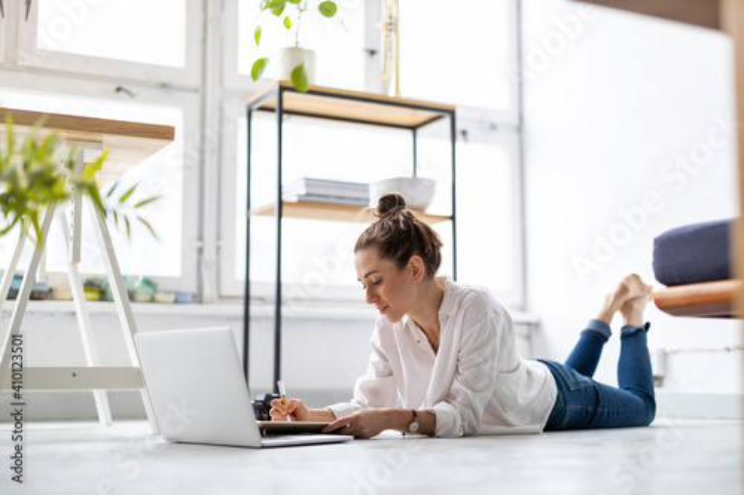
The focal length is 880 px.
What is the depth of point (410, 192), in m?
3.211
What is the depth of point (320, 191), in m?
3.109
